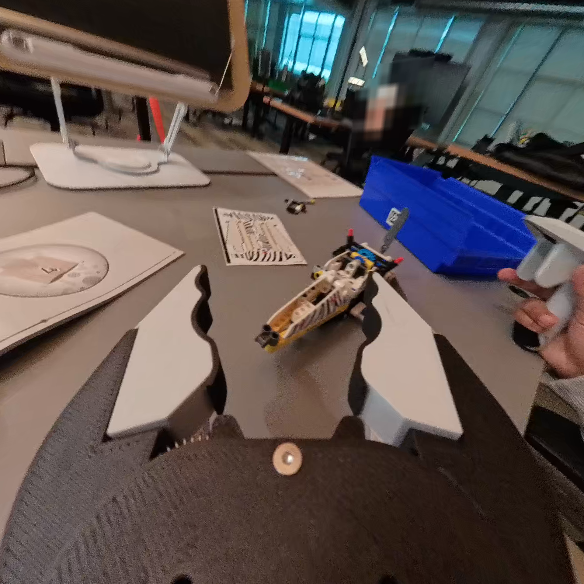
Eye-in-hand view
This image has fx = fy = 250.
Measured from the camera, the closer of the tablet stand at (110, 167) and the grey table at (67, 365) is the grey table.
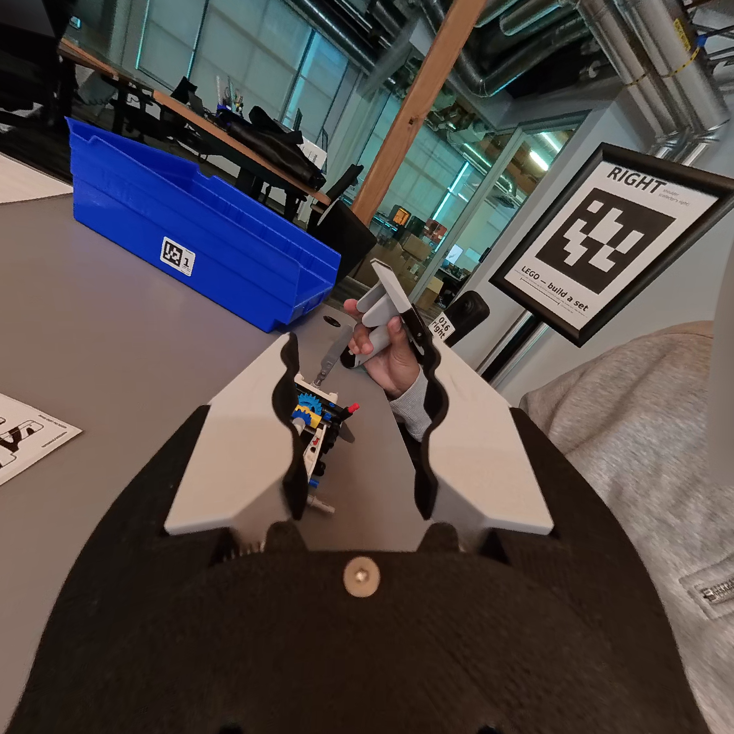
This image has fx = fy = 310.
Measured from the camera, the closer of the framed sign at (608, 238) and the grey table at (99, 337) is the grey table.
